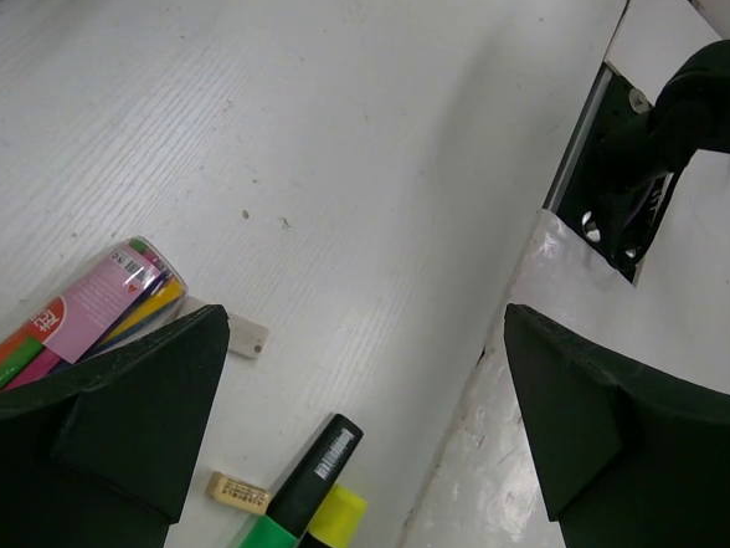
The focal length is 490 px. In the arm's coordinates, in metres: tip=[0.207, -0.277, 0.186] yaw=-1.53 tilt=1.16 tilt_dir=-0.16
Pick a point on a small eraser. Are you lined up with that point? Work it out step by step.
Small eraser: pixel (235, 493)
Where the gripper would land if it went straight down: (258, 345)
Gap right in the image ≈ -0.010 m
Gap up in the image ≈ -0.083 m
Image right, in the arm's axes = (cos(yaw), sin(yaw)) = (cos(-1.53), sin(-1.53)) = (0.041, -0.999)
Image up, in the arm's axes = (-sin(yaw), cos(yaw)) = (0.999, 0.041)
Move = gap right × image right + gap up × image up = -0.010 × (0.041, -0.999) + (-0.083) × (0.999, 0.041) = (-0.083, 0.007) m
Goal = tip + move = (0.207, -0.277) + (-0.083, 0.007) = (0.124, -0.270) m
Length of the move = √((-0.083)² + 0.007²) = 0.083 m
Lined up (within 0.02 m)? 0.083 ≥ 0.02, so no
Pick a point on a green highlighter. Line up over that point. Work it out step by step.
Green highlighter: pixel (276, 533)
Where the gripper would land if it went straight down: (258, 345)
Gap right in the image ≈ 0.016 m
Gap up in the image ≈ -0.108 m
Image right, in the arm's axes = (cos(yaw), sin(yaw)) = (cos(-1.53), sin(-1.53)) = (0.041, -0.999)
Image up, in the arm's axes = (-sin(yaw), cos(yaw)) = (0.999, 0.041)
Move = gap right × image right + gap up × image up = 0.016 × (0.041, -0.999) + (-0.108) × (0.999, 0.041) = (-0.107, -0.020) m
Goal = tip + move = (0.207, -0.277) + (-0.107, -0.020) = (0.100, -0.297) m
Length of the move = √((-0.107)² + (-0.020)²) = 0.109 m
Already lined up (within 0.02 m)? 0.109 ≥ 0.02, so no
